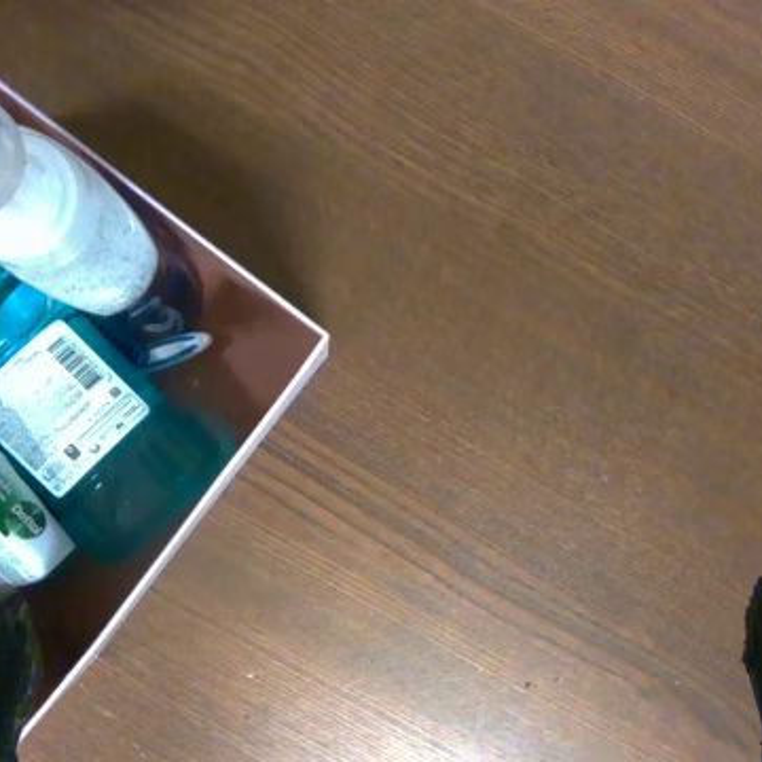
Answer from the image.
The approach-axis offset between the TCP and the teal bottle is 188mm.
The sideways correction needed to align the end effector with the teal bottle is 109mm to the left.
